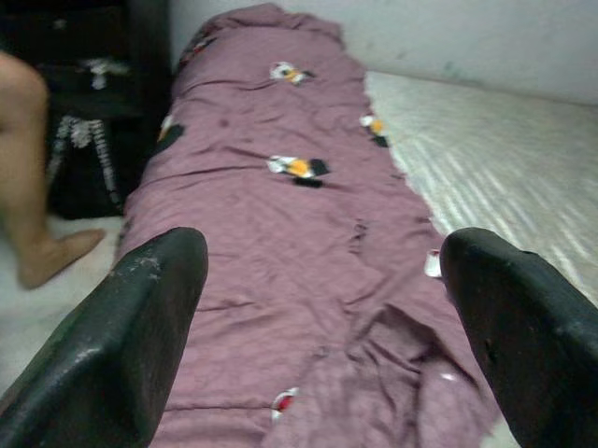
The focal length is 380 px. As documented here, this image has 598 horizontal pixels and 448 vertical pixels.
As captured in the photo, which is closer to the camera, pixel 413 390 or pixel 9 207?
pixel 413 390

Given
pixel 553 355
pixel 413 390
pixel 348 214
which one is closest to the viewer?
pixel 553 355

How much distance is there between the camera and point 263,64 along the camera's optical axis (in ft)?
3.39

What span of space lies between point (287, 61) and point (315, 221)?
2.129 ft

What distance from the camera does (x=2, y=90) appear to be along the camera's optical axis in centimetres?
70.3

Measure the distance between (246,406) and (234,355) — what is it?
0.200 ft

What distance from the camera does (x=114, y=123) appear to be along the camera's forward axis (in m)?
0.98

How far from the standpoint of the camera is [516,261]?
7.4 centimetres

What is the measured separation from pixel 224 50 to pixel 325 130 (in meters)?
0.40

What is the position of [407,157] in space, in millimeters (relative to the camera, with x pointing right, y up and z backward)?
(247, 158, -886)

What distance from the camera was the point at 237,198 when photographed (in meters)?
0.65

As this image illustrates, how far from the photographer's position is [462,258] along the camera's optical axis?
9.1 cm

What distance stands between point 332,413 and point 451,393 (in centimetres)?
11.9

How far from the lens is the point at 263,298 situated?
0.49 m

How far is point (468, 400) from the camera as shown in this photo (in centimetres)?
36.6

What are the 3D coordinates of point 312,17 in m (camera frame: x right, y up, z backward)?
(0.033, 0.665, -1.208)

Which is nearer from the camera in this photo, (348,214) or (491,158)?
(348,214)

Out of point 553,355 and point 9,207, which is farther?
point 9,207

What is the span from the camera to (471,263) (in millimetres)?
86

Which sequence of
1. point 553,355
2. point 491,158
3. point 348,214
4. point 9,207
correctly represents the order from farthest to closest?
point 491,158, point 9,207, point 348,214, point 553,355

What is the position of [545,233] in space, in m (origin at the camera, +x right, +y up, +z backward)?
(0.476, -0.017, -0.741)

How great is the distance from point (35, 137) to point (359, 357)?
781 mm

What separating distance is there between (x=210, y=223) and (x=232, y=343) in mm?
222
